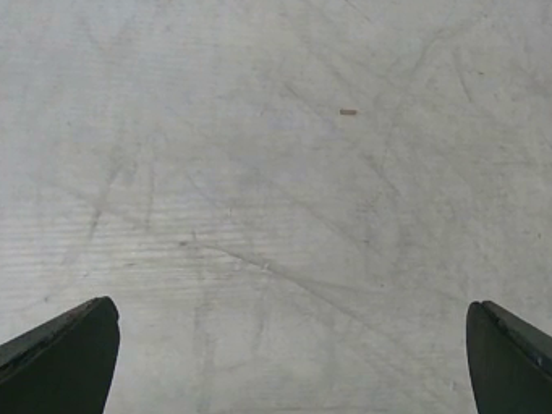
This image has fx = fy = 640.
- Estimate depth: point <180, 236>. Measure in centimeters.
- Approx. 35.0 cm.
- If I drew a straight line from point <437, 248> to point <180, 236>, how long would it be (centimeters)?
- Approx. 14.8 cm.
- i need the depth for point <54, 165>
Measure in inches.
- Approx. 13.7 in.
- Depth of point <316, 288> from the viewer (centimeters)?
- Approx. 35.5 cm.
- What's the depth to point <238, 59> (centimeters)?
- Approx. 37.4 cm.
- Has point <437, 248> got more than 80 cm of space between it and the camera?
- No.
